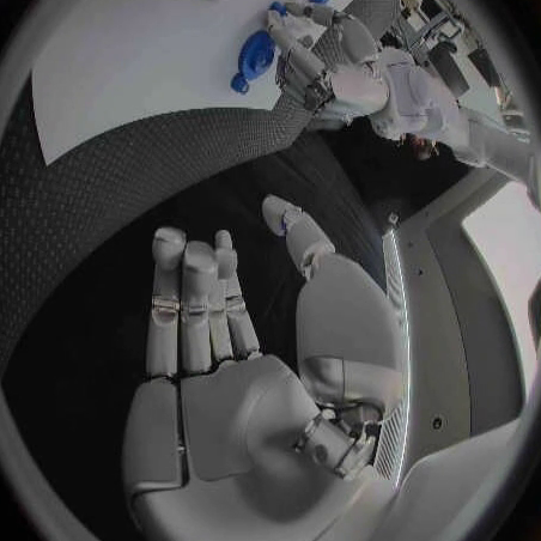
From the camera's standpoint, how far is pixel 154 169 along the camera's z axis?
17.0 centimetres

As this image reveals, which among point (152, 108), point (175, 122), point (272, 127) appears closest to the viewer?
point (152, 108)

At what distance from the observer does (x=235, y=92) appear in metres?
0.175

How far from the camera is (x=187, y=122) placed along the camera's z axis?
158mm

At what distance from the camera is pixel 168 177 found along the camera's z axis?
0.678 feet

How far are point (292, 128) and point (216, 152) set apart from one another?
0.382 metres

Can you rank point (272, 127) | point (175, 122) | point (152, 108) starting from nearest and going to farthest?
point (152, 108) → point (175, 122) → point (272, 127)

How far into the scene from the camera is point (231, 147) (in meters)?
0.299

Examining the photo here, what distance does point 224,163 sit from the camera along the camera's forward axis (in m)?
0.324

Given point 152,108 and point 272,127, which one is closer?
point 152,108

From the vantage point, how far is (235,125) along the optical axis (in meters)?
0.245

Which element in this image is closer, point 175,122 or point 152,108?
point 152,108

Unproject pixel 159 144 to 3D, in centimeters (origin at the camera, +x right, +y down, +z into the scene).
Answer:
(-13.9, -12.7, 14.7)

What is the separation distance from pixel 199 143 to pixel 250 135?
160 millimetres

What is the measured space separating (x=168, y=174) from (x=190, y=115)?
8.5 centimetres

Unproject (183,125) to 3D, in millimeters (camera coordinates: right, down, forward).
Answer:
(-112, -153, 156)

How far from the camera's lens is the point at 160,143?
147mm

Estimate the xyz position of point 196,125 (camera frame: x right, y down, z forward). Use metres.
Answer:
(-0.103, -0.165, 0.175)

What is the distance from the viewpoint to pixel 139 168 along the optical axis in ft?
0.472

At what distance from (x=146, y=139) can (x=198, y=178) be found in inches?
6.32

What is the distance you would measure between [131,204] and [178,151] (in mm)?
95

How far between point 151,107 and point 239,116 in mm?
177
